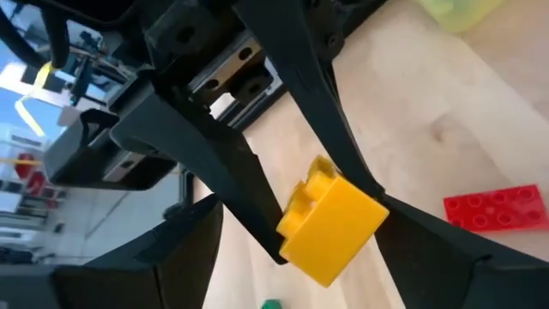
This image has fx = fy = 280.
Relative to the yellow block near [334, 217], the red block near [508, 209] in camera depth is farther.
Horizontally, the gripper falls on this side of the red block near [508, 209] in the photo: left
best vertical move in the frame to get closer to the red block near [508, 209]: down
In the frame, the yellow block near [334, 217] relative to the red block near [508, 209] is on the left.
